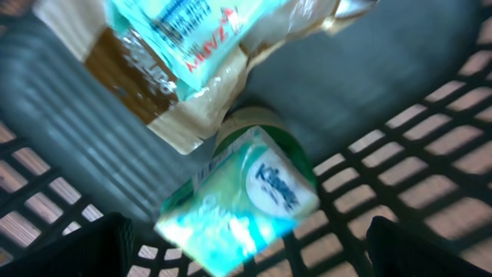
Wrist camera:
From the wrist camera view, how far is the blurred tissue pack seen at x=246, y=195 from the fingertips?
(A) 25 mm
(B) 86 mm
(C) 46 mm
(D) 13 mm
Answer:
A
